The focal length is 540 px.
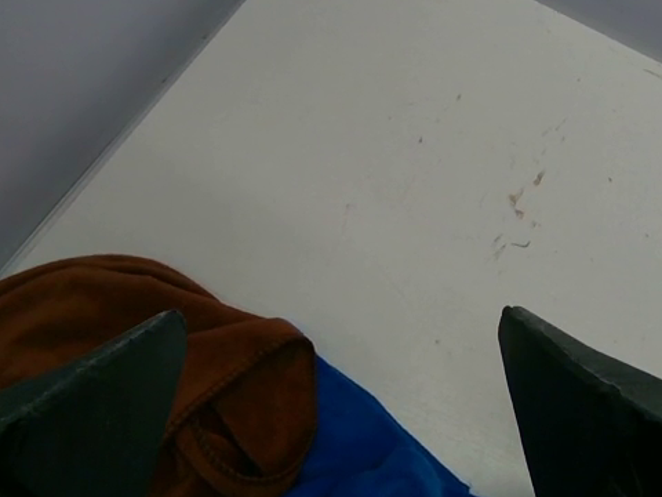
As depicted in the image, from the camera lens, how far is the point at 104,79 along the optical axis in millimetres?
423

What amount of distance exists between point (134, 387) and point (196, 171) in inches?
12.75

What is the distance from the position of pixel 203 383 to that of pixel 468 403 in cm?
18.3

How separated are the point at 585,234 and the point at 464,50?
206 millimetres

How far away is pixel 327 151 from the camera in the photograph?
0.442 meters

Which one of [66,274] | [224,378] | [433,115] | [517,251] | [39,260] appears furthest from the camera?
[433,115]

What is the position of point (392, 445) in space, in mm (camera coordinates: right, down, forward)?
(39, 122, 337)

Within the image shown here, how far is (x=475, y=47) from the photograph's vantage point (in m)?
0.498

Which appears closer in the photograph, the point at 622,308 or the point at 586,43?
the point at 622,308

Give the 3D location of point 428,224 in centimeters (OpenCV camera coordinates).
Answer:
(7.8, -1.9, 42.5)

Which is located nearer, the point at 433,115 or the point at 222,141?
the point at 222,141

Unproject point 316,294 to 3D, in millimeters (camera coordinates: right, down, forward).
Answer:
(-10, 33, 397)

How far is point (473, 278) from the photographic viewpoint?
412 mm

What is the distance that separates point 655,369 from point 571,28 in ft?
1.117

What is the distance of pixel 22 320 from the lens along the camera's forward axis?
1.121ft

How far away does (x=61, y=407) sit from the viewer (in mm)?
92

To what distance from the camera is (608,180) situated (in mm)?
457

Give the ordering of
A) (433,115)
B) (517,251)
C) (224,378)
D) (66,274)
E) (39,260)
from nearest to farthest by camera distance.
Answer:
1. (224,378)
2. (66,274)
3. (39,260)
4. (517,251)
5. (433,115)

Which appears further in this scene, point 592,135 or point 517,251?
point 592,135

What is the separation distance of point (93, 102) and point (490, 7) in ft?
1.244

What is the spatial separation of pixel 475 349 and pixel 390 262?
8.9cm

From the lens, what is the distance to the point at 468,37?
1.647 feet

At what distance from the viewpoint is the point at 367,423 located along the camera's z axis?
0.344 meters
